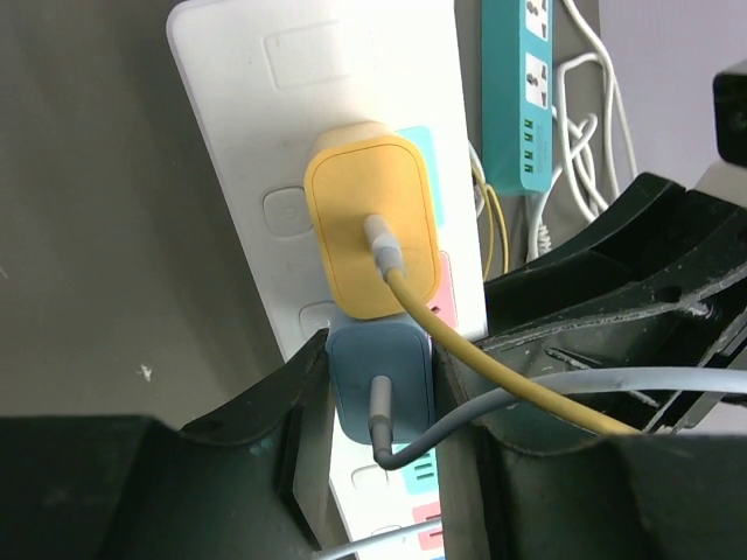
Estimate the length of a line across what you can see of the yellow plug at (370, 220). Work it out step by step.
Physical span ≈ 3.0 cm
Edges: (315, 231), (432, 208)
Apparent span = √((432 − 315)² + (231 − 208)²) = 119 px
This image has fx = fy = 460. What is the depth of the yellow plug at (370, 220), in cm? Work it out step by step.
Distance = focal length × physical span / apparent span = 460 × 3.0 / 119 = 11.6 cm
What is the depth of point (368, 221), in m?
0.111
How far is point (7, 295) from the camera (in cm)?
14.7
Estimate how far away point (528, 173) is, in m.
0.317
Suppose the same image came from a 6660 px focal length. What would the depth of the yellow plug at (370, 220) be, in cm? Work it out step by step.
Distance = focal length × physical span / apparent span = 6660 × 3.0 / 119 = 167.9 cm
